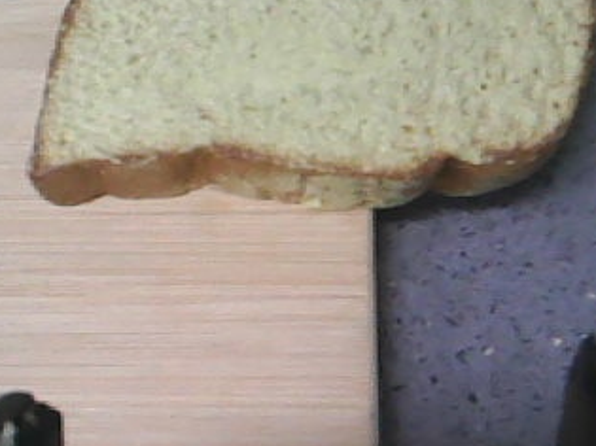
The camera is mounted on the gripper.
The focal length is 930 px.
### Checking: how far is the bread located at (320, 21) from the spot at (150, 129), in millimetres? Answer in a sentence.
The spot at (150, 129) lies at a distance from the bread located at (320, 21) of about 53 mm.

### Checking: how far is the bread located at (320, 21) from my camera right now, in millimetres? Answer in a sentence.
The depth at the bread located at (320, 21) is 243 mm.

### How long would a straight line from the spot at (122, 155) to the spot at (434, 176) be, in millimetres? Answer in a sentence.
The spot at (434, 176) lies at a distance from the spot at (122, 155) of about 78 mm.

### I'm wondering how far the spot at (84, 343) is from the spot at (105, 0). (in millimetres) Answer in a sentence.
A straight line from the spot at (105, 0) to the spot at (84, 343) would be 92 mm long.

